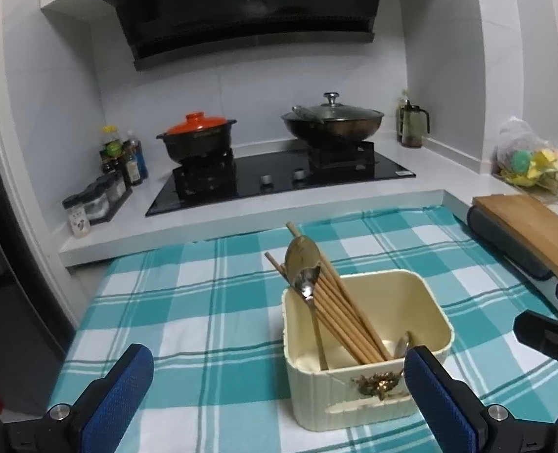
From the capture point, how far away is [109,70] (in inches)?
36.74

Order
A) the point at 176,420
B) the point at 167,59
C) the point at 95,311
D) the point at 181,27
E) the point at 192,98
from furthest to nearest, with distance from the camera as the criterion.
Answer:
the point at 192,98
the point at 167,59
the point at 181,27
the point at 95,311
the point at 176,420

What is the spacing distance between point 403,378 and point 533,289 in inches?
16.04

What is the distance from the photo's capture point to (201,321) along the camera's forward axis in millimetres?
453

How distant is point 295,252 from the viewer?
296 mm

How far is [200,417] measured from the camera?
0.987ft

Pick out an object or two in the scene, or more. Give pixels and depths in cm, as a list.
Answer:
- teal checked tablecloth (201, 310): 47.9 cm
- metal spoon (304, 270): 30.1 cm
- cream utensil holder (318, 400): 24.0 cm

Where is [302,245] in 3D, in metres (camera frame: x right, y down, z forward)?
(0.023, 0.018, 0.294)

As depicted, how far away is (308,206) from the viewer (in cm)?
67.9

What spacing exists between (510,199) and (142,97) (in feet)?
4.066

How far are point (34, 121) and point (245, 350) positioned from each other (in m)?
0.760

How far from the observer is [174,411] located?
0.309 m

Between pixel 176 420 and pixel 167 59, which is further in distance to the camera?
pixel 167 59

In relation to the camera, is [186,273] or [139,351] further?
[186,273]

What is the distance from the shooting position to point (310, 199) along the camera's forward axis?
0.703 m

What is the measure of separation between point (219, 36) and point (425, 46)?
0.744 meters

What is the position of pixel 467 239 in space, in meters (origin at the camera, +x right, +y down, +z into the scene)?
(0.424, 0.017, 0.584)

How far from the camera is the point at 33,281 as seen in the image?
0.581m
